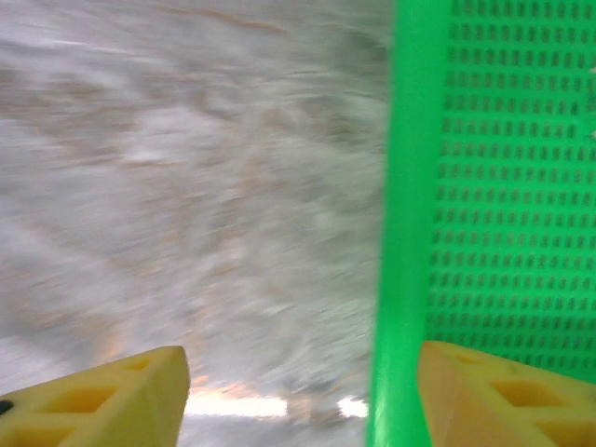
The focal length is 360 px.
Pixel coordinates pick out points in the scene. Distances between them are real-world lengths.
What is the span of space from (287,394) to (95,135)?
7.13 inches

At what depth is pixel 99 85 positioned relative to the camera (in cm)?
19.1

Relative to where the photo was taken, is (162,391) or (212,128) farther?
(212,128)

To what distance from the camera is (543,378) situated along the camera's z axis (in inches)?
2.76

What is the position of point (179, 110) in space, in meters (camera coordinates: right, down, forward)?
(-0.064, -0.061, 0.193)

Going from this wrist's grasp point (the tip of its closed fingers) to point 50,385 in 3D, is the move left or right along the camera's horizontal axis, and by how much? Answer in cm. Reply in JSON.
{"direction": "left", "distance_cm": 5.0}

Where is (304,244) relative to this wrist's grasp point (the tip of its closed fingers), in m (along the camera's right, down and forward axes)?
(0.002, -0.024, 0.109)

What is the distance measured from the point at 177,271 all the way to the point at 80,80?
0.374 ft

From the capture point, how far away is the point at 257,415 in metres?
0.214

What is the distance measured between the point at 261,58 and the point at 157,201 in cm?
9.5

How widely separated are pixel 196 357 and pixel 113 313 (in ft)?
0.177

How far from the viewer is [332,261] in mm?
203

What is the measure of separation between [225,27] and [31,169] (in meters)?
0.130

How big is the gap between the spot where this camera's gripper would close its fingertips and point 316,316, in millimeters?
116

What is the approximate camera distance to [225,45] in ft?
0.622

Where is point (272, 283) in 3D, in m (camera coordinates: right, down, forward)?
(-0.015, 0.034, 0.205)

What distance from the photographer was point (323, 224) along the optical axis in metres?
0.201

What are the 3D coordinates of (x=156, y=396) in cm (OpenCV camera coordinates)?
(-3.0, 3.6, 7.6)

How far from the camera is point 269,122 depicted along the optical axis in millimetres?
194

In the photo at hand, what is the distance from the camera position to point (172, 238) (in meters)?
0.201

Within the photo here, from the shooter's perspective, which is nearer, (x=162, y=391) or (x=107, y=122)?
(x=162, y=391)

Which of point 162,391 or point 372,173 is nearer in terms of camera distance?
point 162,391

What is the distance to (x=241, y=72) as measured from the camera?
19.1 centimetres

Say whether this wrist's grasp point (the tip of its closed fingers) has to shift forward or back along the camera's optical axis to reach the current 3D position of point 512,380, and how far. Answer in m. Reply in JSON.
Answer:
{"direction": "back", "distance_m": 0.022}

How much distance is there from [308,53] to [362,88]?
1.33 inches
